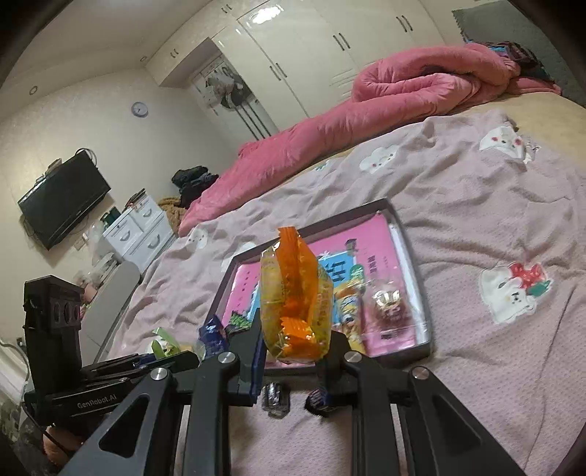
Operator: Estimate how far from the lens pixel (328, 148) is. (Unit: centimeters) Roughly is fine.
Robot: 68 cm
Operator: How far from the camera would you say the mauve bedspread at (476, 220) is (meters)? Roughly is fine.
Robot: 0.20 m
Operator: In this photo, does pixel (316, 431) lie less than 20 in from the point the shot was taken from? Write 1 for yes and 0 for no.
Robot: 1
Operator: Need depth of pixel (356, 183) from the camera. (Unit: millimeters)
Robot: 396 mm
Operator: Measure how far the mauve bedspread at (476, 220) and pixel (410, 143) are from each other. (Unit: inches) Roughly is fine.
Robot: 10 in
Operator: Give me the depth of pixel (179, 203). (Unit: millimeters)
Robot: 1801 mm
